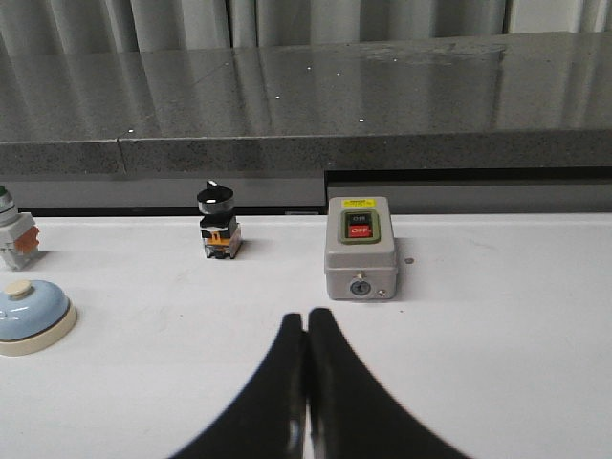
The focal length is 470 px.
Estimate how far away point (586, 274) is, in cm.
40.6
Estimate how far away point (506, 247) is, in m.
0.45
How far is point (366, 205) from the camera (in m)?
0.44
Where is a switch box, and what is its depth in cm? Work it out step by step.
Position in the image: (361, 248)
Edge pixels: (325, 248), (397, 248)
Apparent size = 397 − 325 = 72 px
Real size ≈ 5.7 cm
Distance from the camera = focal length × real size ÷ apparent size = 470 × 5.7 ÷ 72 = 37.2 cm
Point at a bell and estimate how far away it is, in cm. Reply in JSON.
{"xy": [33, 316], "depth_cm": 36.5}
